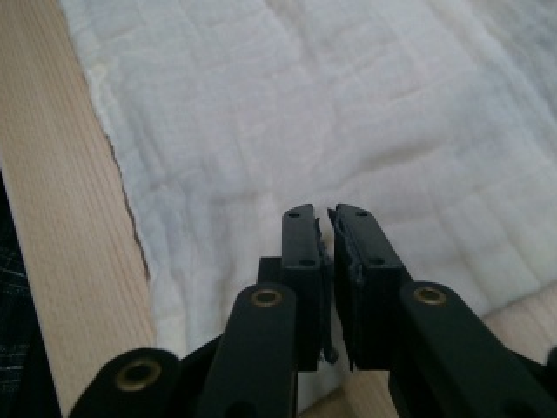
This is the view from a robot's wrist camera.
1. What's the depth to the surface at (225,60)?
152 mm.
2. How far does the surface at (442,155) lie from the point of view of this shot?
123 mm.
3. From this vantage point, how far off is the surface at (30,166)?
145 mm.
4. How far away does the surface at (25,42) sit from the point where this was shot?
172 mm.
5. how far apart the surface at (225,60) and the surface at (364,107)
59 mm.
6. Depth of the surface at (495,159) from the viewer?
120 mm.
